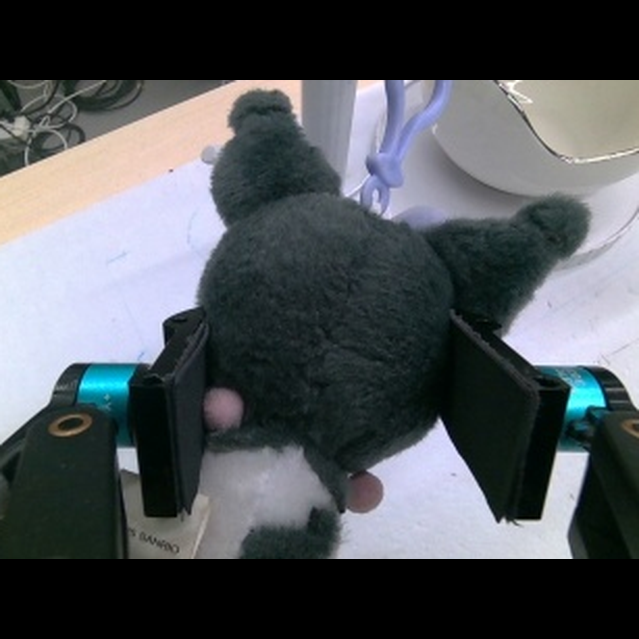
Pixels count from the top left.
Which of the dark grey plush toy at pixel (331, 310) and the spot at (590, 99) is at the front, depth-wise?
The dark grey plush toy at pixel (331, 310) is nearer the lens.
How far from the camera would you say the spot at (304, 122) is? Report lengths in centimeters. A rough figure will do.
The depth is 17 centimetres.
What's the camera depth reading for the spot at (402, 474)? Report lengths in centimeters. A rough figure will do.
It's roughly 22 centimetres from the lens.
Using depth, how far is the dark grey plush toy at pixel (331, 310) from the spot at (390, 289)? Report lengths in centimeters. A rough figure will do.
Estimated: 1 centimetre.
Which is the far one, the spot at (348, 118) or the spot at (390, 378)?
The more distant is the spot at (348, 118).
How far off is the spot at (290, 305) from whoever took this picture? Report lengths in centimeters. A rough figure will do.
The camera is 8 centimetres from the spot at (290, 305).
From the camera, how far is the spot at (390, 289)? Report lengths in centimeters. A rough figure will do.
That's 8 centimetres.
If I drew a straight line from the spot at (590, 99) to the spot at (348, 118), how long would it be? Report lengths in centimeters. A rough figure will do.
I'd say 19 centimetres.
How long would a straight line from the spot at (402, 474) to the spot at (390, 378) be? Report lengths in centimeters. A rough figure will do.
I get 15 centimetres.
